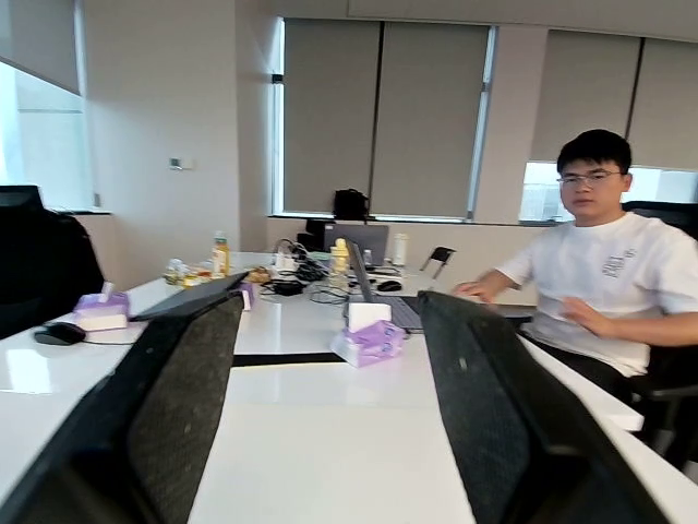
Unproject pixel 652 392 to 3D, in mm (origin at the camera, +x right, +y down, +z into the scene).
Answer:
(814, 286, 851)

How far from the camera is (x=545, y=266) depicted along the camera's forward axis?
3.376ft

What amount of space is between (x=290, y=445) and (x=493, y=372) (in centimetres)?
41.0

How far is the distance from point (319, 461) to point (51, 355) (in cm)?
57.2

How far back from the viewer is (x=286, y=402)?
0.505 meters

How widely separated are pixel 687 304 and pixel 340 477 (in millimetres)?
997

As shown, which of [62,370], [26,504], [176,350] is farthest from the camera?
[62,370]

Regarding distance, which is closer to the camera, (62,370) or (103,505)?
(103,505)

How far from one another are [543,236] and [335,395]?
92.0 cm

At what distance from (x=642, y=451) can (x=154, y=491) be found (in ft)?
1.947

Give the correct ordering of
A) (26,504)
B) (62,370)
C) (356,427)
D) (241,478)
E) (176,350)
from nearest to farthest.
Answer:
(26,504), (176,350), (241,478), (356,427), (62,370)

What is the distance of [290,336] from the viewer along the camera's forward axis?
29.92 inches

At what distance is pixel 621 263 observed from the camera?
2.952 ft

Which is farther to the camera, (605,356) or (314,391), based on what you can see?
(605,356)

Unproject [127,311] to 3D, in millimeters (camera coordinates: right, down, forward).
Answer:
(-494, 70, 778)

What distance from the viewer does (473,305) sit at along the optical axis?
82mm

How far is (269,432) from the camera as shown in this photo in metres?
0.439

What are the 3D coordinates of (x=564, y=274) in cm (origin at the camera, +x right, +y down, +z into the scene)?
(67.3, -2.1, 98.8)

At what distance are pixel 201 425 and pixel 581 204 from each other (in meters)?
1.141

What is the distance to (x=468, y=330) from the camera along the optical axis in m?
0.070

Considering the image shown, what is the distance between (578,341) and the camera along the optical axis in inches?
38.02

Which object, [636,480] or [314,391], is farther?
[314,391]

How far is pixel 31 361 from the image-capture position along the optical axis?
595 mm
